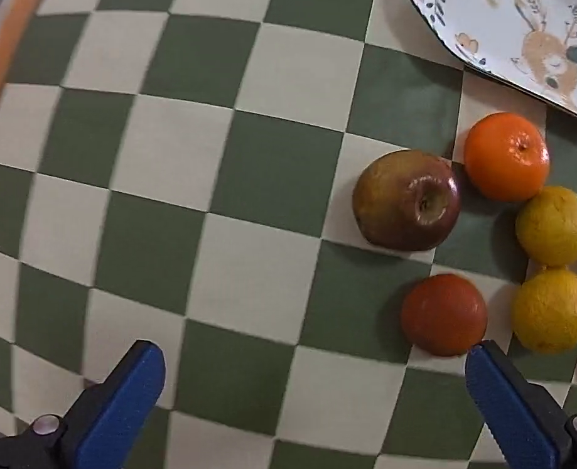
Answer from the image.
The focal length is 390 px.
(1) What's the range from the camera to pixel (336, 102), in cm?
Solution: Looks like 25.9 cm.
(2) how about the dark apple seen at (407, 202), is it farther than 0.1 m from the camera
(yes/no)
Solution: Yes
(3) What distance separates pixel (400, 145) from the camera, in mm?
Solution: About 256 mm.
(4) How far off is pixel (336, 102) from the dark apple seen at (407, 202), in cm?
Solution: approx 10.1 cm
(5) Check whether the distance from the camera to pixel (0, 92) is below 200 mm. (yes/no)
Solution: No
